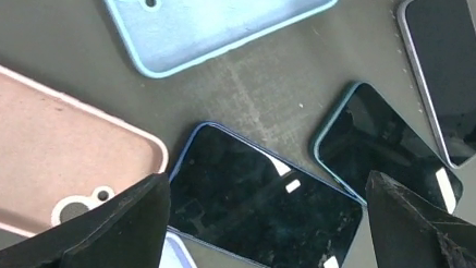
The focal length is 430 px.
For someone behind the camera facing the same way, is the pink phone case near (8, 150) on their left-hand side? Answer in JSON. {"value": "yes"}
Suppose the lens faces north horizontally: is the pink phone case near (8, 150) more to the east or west of the image centre? Answer in JSON. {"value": "west"}
